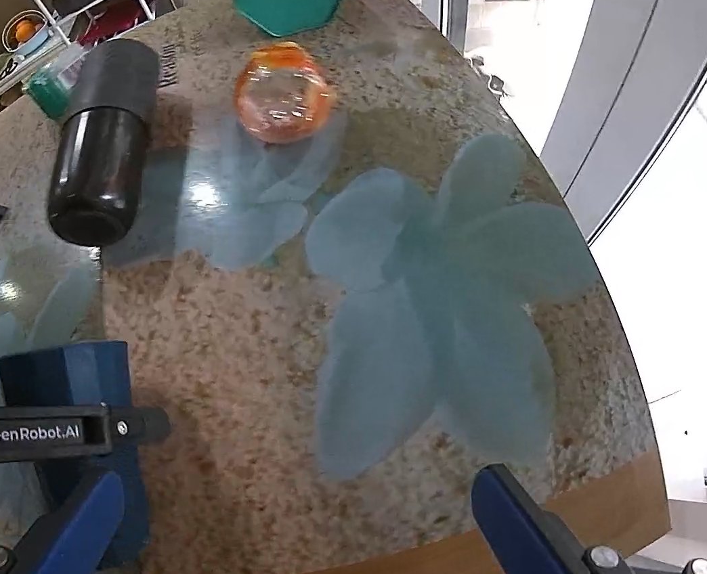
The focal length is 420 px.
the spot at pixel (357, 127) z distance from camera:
292 mm.
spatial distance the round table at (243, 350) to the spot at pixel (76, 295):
145 mm.
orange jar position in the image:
(284, 93)
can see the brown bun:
No.
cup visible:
Yes.
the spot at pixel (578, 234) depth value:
249 mm.
